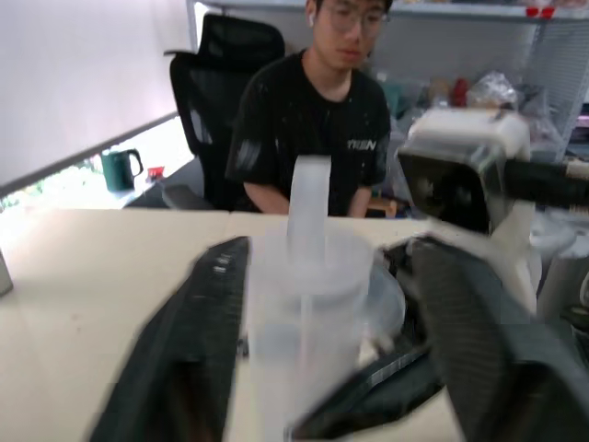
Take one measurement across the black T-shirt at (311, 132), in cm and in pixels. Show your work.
Actual size ≈ 41.1 cm
Edges: (239, 108), (384, 156)
Size in the image = √((384 − 239)² + (156 − 108)²) = 153 px
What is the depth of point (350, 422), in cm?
10.4
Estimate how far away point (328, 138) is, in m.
0.905
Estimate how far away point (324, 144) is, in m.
0.907
